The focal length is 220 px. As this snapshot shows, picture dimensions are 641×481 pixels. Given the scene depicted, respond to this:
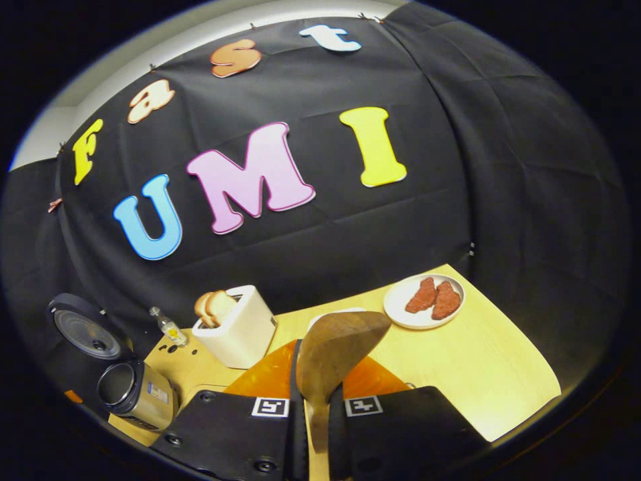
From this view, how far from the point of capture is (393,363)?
1.098ft

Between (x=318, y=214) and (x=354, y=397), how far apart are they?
24.01 inches

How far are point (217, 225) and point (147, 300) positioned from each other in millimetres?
527

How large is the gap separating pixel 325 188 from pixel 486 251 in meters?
0.697

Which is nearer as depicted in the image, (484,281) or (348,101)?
(348,101)

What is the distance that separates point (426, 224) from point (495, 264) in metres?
0.372

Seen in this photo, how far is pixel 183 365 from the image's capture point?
0.454 metres

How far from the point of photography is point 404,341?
37.8cm

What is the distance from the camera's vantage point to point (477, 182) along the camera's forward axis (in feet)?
2.038

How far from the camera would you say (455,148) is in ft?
2.077

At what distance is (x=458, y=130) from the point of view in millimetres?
587

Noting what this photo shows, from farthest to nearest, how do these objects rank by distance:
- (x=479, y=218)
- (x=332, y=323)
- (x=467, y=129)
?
(x=479, y=218)
(x=467, y=129)
(x=332, y=323)

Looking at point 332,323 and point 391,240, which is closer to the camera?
point 332,323

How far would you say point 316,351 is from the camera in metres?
0.071

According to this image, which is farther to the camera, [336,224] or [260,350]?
[336,224]

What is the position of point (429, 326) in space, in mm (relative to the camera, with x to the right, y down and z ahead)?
(231, 201, 373)

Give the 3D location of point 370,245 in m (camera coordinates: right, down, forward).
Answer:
(0.167, 0.018, 0.697)

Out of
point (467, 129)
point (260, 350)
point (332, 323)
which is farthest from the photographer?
point (467, 129)

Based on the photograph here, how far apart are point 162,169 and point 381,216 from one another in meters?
0.780

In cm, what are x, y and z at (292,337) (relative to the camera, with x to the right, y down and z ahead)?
(-7.4, 29.0, 51.3)

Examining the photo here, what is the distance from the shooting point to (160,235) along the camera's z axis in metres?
0.619

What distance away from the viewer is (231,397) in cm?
5.9

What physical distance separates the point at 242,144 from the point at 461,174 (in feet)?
2.598
